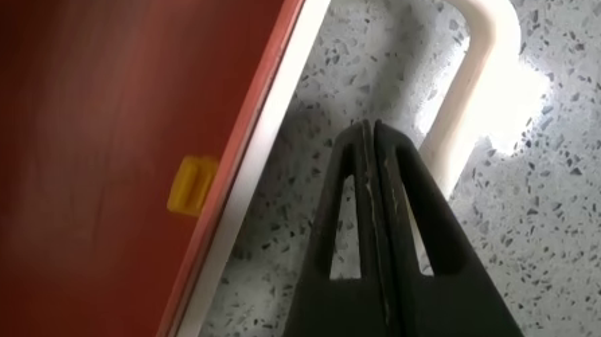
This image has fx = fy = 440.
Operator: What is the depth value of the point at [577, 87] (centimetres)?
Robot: It's about 14.5 centimetres away.
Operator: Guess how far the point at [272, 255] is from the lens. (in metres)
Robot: The point at [272, 255] sits about 0.159 metres away.
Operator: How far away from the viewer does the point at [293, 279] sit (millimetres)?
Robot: Somewhere near 162 millimetres.
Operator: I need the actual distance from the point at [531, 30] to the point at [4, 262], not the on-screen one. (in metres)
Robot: About 0.190 metres apart.
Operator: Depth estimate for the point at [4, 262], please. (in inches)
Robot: It's roughly 5.9 inches from the lens.
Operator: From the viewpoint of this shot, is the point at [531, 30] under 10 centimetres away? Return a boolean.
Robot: false
